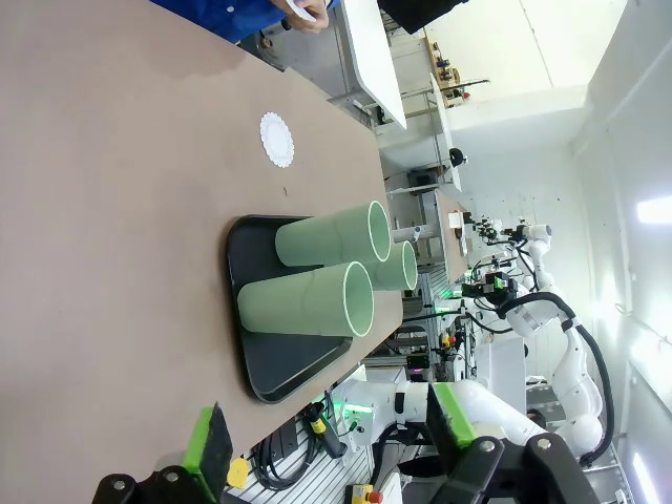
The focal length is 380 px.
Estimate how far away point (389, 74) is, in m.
1.53
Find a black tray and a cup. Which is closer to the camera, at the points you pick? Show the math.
Black tray: at (278, 361), depth ≈ 54.0 cm
Cup: at (326, 301), depth ≈ 40.4 cm
Compare the depths: 40.4 < 54.0
Answer: cup
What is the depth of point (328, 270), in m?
0.43
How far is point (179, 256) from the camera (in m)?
0.40
